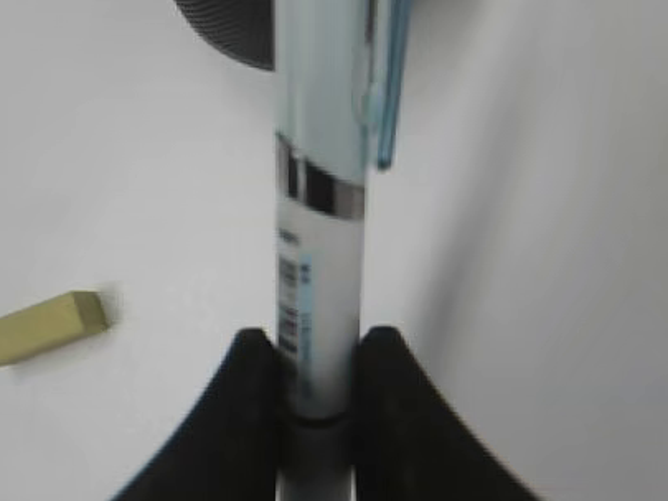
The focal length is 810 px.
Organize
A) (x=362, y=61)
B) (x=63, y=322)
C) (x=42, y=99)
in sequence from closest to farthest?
(x=362, y=61) < (x=63, y=322) < (x=42, y=99)

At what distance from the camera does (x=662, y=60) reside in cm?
23.9

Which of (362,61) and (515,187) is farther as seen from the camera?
(515,187)

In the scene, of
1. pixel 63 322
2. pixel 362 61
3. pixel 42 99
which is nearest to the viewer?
pixel 362 61

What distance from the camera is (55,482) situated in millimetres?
238

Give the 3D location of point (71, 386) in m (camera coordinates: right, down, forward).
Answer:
(-0.077, 0.040, 0.239)

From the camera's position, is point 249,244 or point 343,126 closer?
point 343,126

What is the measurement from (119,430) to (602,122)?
168 millimetres

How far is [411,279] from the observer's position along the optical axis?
238 mm

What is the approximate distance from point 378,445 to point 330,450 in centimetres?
2.4

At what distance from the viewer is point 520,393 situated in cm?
23.5

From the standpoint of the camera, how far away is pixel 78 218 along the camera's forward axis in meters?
0.242

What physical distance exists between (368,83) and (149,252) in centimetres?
16.1

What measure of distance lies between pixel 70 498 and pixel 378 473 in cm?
17.1

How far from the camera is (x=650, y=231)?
0.237 meters

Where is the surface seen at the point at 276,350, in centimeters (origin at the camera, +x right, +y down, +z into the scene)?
(-0.8, 1.4, 11.1)

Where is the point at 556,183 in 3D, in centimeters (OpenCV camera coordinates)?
(6.5, -2.0, 23.8)

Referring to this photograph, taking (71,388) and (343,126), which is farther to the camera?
(71,388)

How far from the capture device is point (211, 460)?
8.4 cm

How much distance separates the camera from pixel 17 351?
0.222 meters

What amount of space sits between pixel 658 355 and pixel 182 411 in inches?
5.45

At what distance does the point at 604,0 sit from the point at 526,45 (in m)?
0.026

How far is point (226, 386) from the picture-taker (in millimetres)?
100
